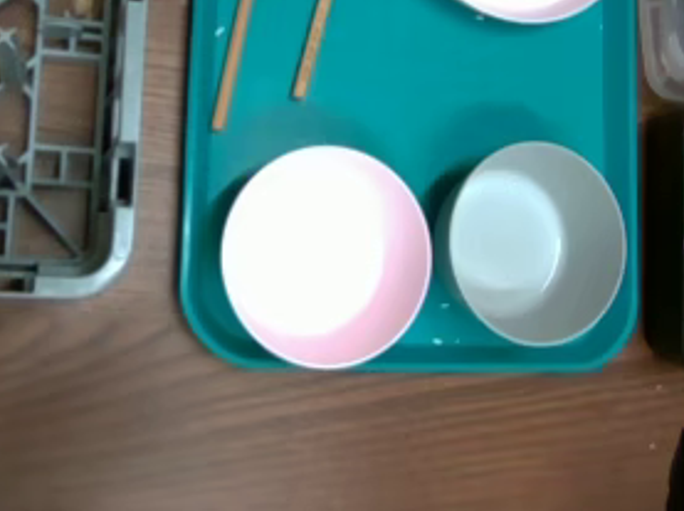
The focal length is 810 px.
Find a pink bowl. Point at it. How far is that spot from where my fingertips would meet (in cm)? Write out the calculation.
Where the fingertips would meet: at (281, 451), depth ≈ 9.5 cm
Pink bowl: at (327, 228), depth ≈ 46.4 cm
Forward = object depth - fingertip depth = 46.4 - 9.5 = 36.9 cm
Right of the fingertips ≈ 2.3 cm
Down from the fingertips ≈ 0.1 cm
Straight-line distance = sqrt(forward^2 + right^2 + down^2) = sqrt(36.9^2 + 2.3^2 + 0.1^2) = 37.0 cm
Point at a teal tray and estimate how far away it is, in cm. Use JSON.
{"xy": [448, 82], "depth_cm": 52.0}
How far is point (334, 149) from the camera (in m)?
0.444
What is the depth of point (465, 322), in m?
0.505
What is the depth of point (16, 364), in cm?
43.4
